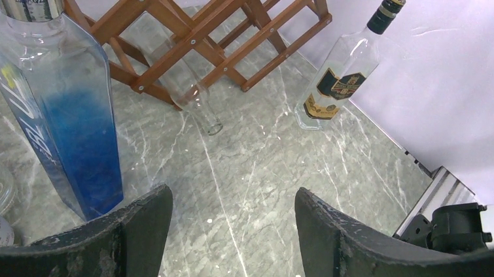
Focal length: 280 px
So, is the wine bottle located at <350, 63> currently right of my fingers? Reply YES or NO.
YES
Across the image, toward the wine bottle located at <350, 63>, which way does the blue bottle located at <46, 60> need to go? Left or right?
right
If a person carried the blue bottle located at <46, 60> to the wine bottle located at <350, 63>, would they be moving it farther from the camera or closer to the camera?
farther
